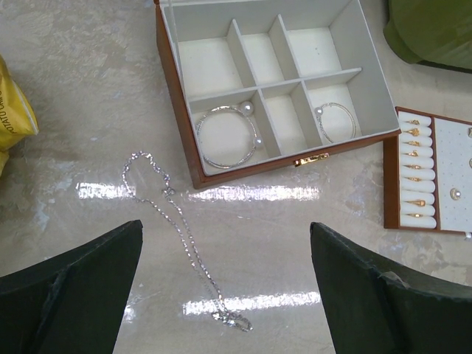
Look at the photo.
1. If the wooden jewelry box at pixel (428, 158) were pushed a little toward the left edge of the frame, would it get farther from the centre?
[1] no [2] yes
[1] no
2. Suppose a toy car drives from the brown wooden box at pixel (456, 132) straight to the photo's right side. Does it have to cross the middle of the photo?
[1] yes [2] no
[2] no
